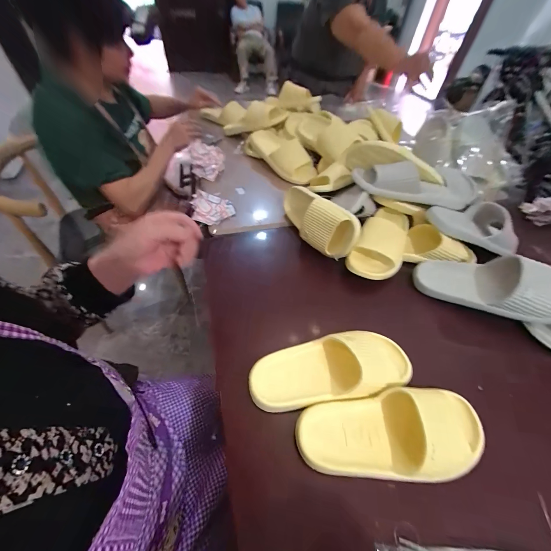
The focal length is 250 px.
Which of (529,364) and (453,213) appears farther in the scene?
(453,213)

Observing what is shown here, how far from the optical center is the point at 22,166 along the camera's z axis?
3.586 feet

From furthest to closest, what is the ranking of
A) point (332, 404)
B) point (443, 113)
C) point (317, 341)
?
point (443, 113), point (317, 341), point (332, 404)

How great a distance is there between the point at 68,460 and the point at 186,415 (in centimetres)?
35.5

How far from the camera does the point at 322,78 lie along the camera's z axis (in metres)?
1.183

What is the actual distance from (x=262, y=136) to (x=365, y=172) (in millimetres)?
424

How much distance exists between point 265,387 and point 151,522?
0.770ft

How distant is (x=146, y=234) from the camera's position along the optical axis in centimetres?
31.2

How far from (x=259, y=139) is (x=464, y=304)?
2.600 ft

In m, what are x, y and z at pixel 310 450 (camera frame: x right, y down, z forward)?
(0.046, 0.229, 0.324)

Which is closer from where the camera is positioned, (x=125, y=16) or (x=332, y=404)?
(x=332, y=404)

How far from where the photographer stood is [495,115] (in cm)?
77.3

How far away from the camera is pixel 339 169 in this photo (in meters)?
0.678

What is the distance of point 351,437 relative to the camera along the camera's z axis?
33.5 cm

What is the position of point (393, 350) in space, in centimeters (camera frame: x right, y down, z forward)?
(19.3, 12.2, 40.3)

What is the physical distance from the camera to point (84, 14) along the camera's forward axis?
1.788ft

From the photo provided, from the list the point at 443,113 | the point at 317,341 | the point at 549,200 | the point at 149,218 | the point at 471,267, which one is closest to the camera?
the point at 149,218

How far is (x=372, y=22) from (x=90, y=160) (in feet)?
2.724

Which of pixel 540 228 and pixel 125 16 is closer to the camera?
pixel 125 16

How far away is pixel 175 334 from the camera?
124.3cm

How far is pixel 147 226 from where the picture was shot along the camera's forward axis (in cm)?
31.4

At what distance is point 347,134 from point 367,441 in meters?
0.852

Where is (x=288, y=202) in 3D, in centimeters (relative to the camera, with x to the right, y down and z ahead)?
(3.4, -19.1, 64.8)
